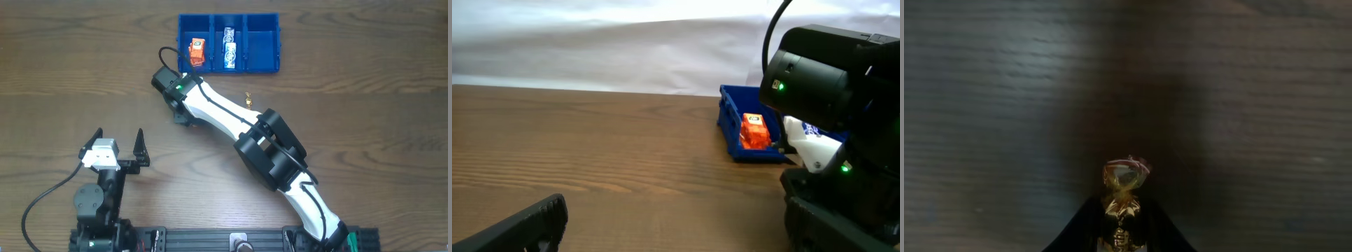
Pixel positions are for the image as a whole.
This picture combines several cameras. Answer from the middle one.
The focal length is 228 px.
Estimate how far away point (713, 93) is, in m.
0.64
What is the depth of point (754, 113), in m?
0.51
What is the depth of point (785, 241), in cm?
27.5
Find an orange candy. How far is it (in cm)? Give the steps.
Location: (754, 131)
Edge pixels: (754, 149), (757, 114)
Span in the image = √((757 − 754)² + (149 − 114)²) = 35 px
Actual span ≈ 6.6 cm
Depth = focal length × actual span ÷ span in the image = 228 × 6.6 ÷ 35 = 43.0 cm
